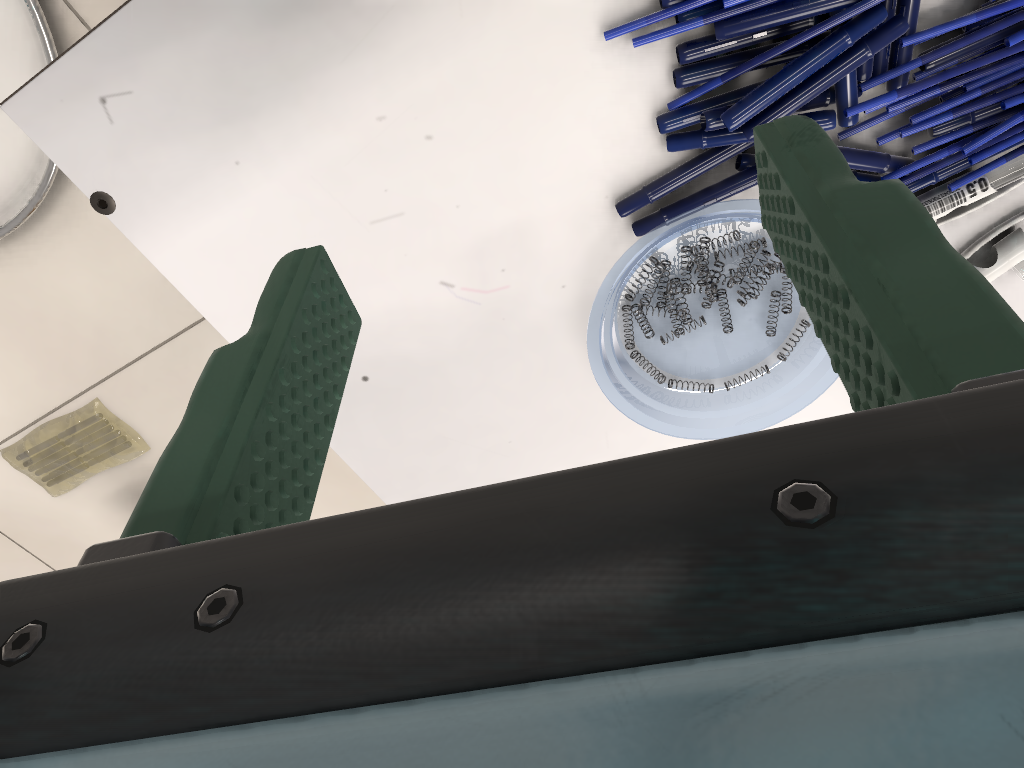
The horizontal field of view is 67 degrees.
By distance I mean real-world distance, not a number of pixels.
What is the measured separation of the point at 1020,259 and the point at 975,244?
0.02m

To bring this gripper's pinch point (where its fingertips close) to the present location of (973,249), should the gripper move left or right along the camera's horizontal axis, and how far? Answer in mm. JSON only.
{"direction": "right", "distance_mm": 176}

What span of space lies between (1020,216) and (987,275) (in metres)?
0.02

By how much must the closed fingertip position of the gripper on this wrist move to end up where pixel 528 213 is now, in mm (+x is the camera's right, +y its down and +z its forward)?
(1, -36, 147)

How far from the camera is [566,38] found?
0.26m

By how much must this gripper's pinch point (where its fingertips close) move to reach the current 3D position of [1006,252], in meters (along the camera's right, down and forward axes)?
(0.186, -0.021, 0.148)

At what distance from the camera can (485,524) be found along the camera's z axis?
0.07 meters

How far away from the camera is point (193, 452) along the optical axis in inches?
4.28

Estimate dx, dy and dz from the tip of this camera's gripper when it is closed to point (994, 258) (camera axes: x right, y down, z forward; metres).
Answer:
(0.189, -0.021, 0.159)

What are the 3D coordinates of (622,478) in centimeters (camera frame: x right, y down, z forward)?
(0.9, 0.8, 6.6)

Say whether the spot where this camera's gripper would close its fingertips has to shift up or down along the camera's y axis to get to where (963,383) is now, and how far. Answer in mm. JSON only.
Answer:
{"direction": "down", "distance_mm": 30}

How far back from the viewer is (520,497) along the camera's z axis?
0.07 metres

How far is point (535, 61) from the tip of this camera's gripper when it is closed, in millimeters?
141

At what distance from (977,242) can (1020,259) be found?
0.02m

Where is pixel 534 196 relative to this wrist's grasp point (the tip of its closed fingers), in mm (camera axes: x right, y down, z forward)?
(3, -42, 143)

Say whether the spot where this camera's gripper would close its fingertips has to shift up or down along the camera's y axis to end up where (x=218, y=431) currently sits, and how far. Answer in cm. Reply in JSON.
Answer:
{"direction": "down", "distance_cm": 3.7}

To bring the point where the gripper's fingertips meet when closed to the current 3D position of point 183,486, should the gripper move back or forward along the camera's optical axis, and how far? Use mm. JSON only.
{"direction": "back", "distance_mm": 46}

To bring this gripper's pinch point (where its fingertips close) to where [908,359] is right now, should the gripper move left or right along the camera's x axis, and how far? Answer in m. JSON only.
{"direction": "right", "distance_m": 0.038}

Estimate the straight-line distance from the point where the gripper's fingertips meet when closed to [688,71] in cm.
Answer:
14.6

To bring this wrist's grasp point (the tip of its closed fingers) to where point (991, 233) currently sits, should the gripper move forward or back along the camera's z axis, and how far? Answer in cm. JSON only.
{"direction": "forward", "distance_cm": 15.0}
